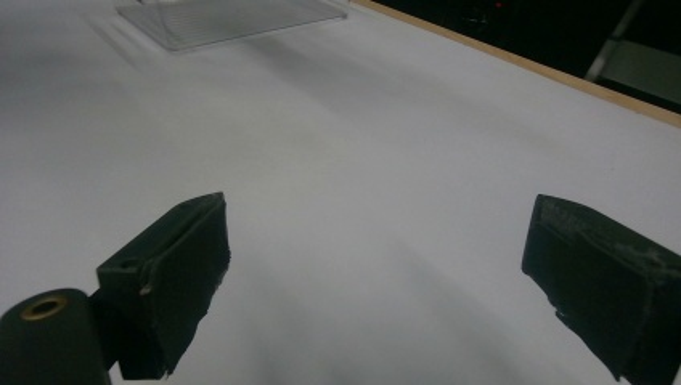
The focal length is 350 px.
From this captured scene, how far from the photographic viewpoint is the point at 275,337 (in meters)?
0.154

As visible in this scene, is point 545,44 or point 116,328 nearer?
point 116,328

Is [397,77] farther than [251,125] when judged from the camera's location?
Yes

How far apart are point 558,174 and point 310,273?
0.659ft

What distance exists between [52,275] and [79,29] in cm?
32.6

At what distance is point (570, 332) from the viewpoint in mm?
165

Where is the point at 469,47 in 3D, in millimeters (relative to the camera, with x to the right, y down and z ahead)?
(160, -179, 429)

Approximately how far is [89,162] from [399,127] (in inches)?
8.72

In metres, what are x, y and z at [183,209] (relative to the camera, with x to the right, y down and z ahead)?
(-0.036, 0.004, 0.080)

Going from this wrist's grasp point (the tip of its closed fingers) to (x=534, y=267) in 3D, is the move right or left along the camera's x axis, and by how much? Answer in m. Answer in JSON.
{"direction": "right", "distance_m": 0.039}

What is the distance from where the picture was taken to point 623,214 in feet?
0.759

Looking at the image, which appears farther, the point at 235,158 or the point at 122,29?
the point at 122,29

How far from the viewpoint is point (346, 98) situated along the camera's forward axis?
0.311 metres

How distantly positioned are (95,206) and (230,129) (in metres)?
0.102

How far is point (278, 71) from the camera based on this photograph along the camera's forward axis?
13.33 inches

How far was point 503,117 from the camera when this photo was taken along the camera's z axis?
312mm

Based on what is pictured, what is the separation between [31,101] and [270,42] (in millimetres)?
221

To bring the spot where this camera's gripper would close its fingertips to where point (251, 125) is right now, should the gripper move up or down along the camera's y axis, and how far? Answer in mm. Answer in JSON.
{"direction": "up", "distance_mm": 57}

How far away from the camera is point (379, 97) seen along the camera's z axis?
12.52 inches

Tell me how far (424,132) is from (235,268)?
183 millimetres

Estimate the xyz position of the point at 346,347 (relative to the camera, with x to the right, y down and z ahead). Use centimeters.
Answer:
(0.3, 6.8, 15.3)

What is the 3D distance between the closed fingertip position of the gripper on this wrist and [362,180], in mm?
122

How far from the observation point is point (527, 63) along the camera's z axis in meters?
0.405

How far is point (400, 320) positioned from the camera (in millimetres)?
164

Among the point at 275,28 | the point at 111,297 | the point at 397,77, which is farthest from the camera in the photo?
the point at 275,28

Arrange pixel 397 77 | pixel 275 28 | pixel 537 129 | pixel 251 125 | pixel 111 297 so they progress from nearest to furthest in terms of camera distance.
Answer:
1. pixel 111 297
2. pixel 251 125
3. pixel 537 129
4. pixel 397 77
5. pixel 275 28

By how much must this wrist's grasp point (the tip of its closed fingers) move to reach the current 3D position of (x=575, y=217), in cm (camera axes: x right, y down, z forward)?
(4.1, -0.1, -3.9)
